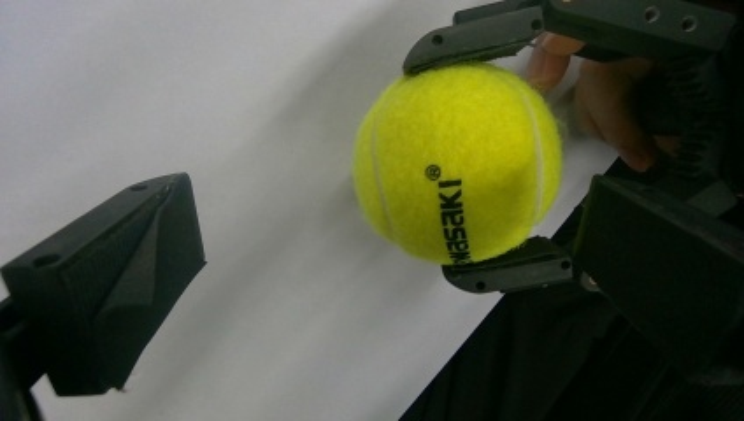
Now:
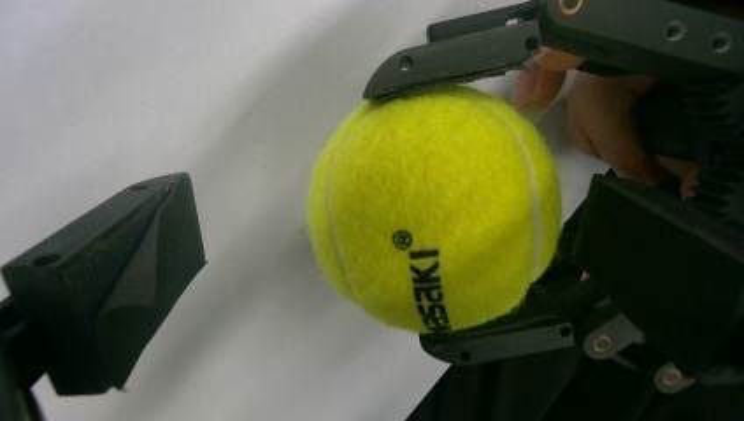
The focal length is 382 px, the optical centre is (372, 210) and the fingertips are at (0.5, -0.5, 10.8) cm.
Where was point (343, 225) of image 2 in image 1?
[385, 165]
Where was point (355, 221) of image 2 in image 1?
[395, 160]
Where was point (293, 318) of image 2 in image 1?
[329, 271]
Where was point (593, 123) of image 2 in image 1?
[597, 107]
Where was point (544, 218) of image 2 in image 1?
[546, 162]
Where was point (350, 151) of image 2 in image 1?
[391, 109]
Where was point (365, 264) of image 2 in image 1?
[403, 194]
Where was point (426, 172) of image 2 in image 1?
[452, 121]
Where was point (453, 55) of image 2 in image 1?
[474, 33]
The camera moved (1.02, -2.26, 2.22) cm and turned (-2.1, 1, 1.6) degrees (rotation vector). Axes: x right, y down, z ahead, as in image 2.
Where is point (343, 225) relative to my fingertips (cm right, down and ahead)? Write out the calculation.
Same point in image 1: (385, 165)
Lens distortion: small
Corrected for the turn = (385, 165) rotated by (2.1, -1, -1.6) degrees = (377, 151)
Parallax in y = 151 - 225 = -74 px
Pixels from centre = 151 - 210 = -59 px
Depth = (focal length × move down - pixels from centre × move ahead) / parallax = (382 × (-2.26) - (-59) × 2.22) / (-74) = (-863.32 - (-130.98)) / (-74) = -732.34 / (-74) = 9.9 cm
Right of the camera = (x - centre x) × depth / focal length = (343 - 372) × 9.9 / 382 = -0.8 cm
Down from the camera = (y - centre y) × depth / focal length = (225 - 210) × 9.9 / 382 = 0.4 cm
Offset = (right, down, depth) - fingertips = (-0.8, 0.4, 9.9) - (0.5, -0.5, 10.8) = (-1.3, 0.9, -0.9) cm
Between the fingers? yes
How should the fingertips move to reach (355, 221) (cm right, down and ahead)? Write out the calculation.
Same point in image 1: (395, 160)
Lens distortion: small
Corrected for the turn = (395, 160) rotated by (2.1, -1, -1.6) degrees = (387, 145)
Parallax in y = 145 - 221 = -76 px
Pixels from centre = 145 - 210 = -65 px
Depth = (focal length × move down - pixels from centre × move ahead) / parallax = (382 × (-2.26) - (-65) × 2.22) / (-76) = (-863.32 - (-144.3)) / (-76) = -719.02 / (-76) = 9.5 cm
Right of the camera = (x - centre x) × depth / focal length = (355 - 372) × 9.5 / 382 = -0.4 cm
Down from the camera = (y - centre y) × depth / focal length = (221 - 210) × 9.5 / 382 = 0.3 cm
Offset = (right, down, depth) - fingertips = (-0.4, 0.3, 9.5) - (0.5, -0.5, 10.8) = (-0.9, 0.8, -1.3) cm
Between the fingers? yes
